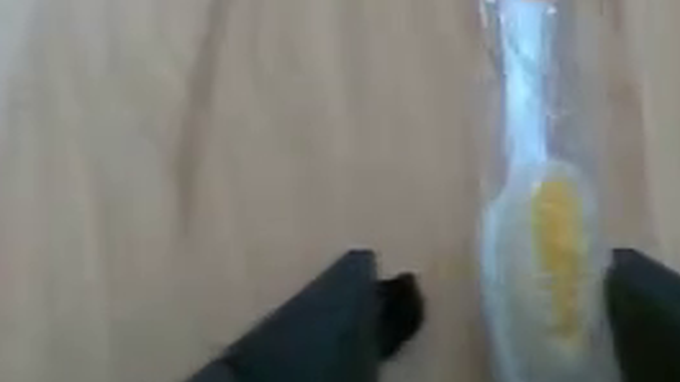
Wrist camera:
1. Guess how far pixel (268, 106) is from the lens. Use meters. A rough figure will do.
0.11 meters.
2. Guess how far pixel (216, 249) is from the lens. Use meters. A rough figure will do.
0.10 meters.
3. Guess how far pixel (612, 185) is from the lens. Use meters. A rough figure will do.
0.11 meters.
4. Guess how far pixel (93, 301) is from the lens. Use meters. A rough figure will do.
0.10 meters.
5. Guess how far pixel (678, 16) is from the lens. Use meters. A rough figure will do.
0.12 meters.
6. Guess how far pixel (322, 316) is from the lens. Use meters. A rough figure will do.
0.09 meters.
